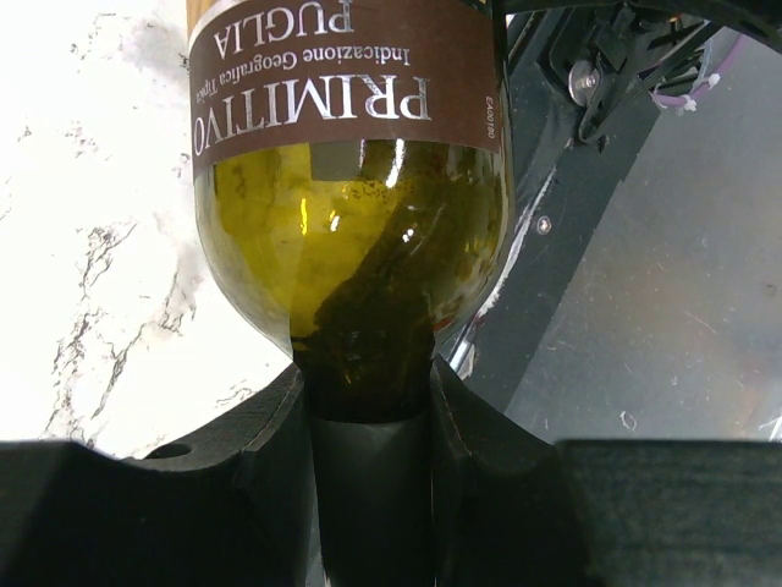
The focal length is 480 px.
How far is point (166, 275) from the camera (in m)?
0.224
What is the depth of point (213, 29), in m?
0.086
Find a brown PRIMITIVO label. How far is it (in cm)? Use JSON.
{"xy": [288, 72], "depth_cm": 7.9}
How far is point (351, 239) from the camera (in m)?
0.084
